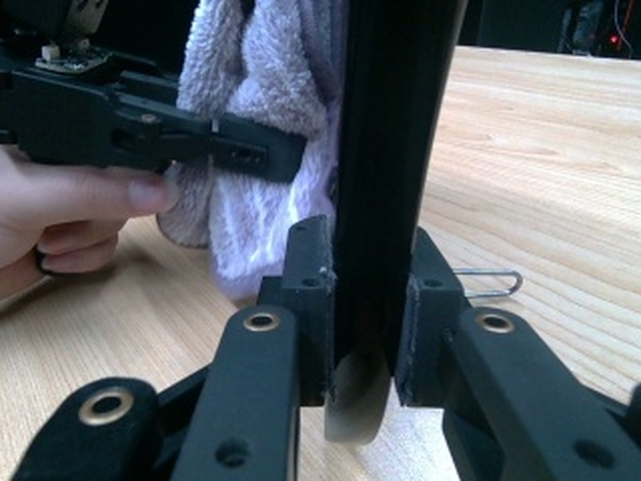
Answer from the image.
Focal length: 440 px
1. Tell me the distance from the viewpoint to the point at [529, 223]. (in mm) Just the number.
240
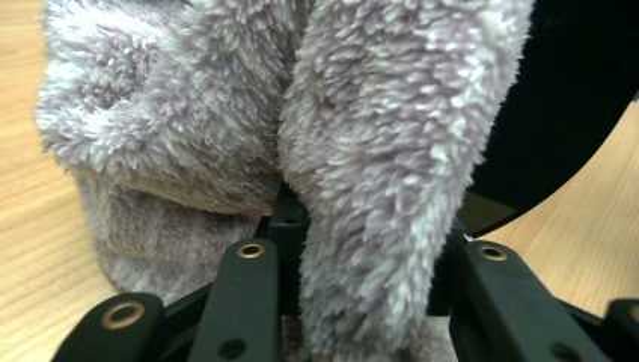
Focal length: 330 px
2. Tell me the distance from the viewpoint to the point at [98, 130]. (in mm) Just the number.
85
